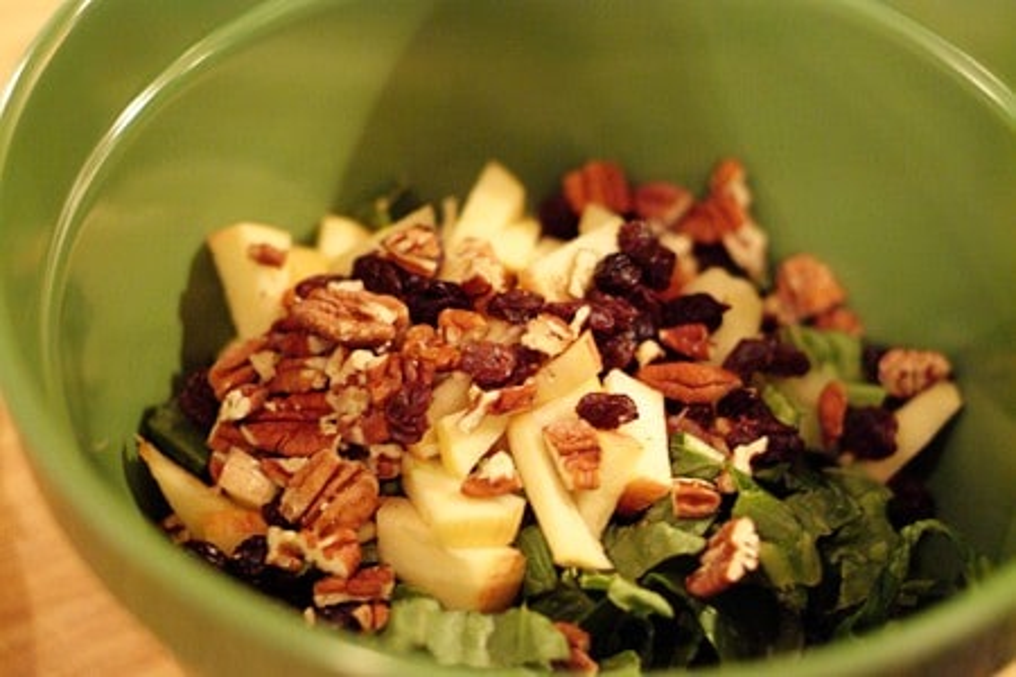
The distance from the dried cranberry @ x=766, y=359 to the chopped pecan @ x=348, y=317 is 9.6 centimetres.
Measured in 3D, the distance from the apple slice @ x=552, y=484 to the point at x=513, y=62 is 11.3 centimetres.
The point at x=387, y=95 and the point at x=967, y=244 sit about 13.6 centimetres from each other.
From the viewpoint of this photo, the apple slice @ x=552, y=484 is 43.5 centimetres away.
The image puts the chopped pecan @ x=348, y=317 at a depth of 45.2 centimetres.
